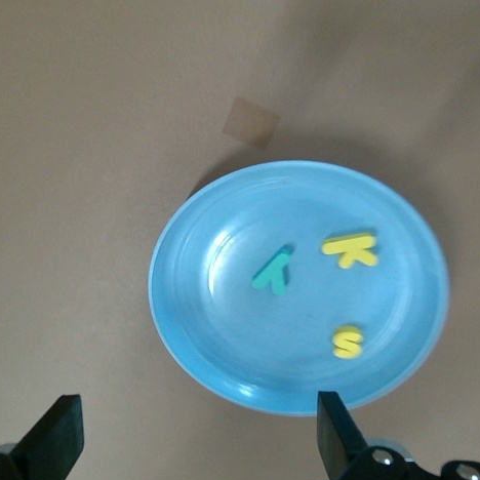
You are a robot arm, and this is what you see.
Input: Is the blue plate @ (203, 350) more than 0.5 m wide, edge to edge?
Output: no
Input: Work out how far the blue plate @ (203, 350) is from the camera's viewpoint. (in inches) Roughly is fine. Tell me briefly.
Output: The distance between the lens and the blue plate @ (203, 350) is 12 in.
